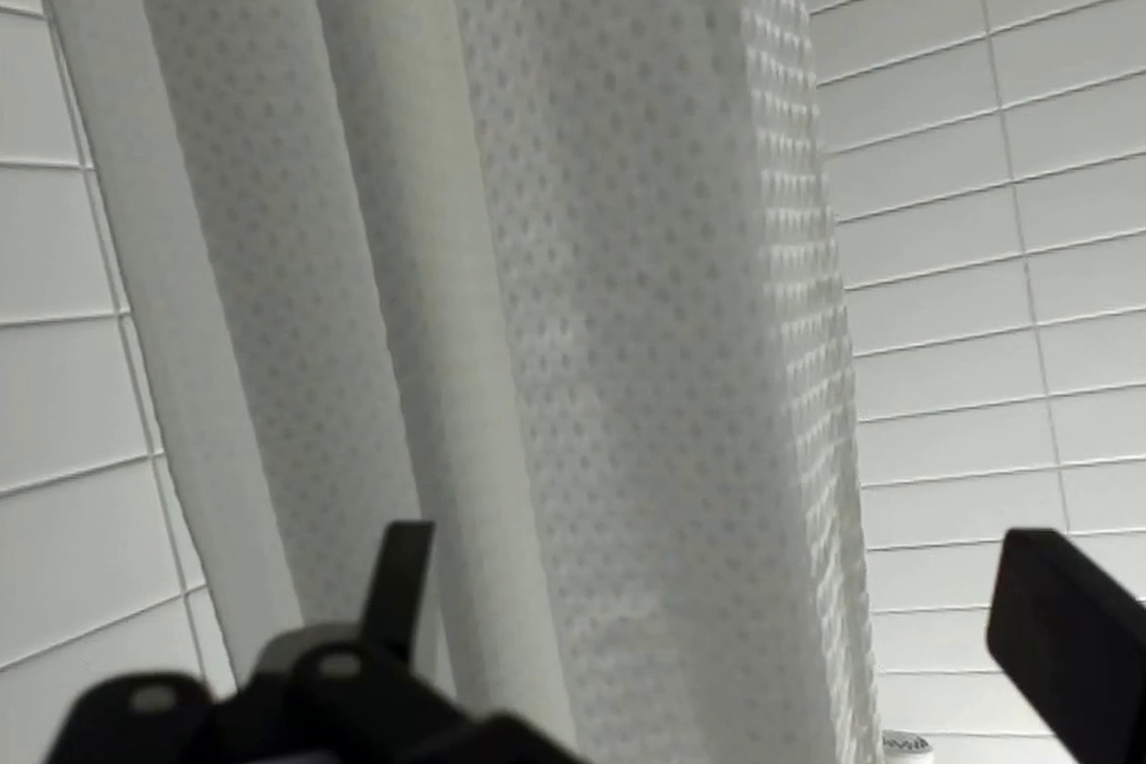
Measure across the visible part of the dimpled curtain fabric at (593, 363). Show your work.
Physical span: about 22.5 cm
Edge pixels: (155, 395), (847, 345)
Span in the image = sqrt((847 - 155)^2 + (395 - 345)^2) = 694 px
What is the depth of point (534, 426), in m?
0.282
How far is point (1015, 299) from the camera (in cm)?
108.6
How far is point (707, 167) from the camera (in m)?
0.233
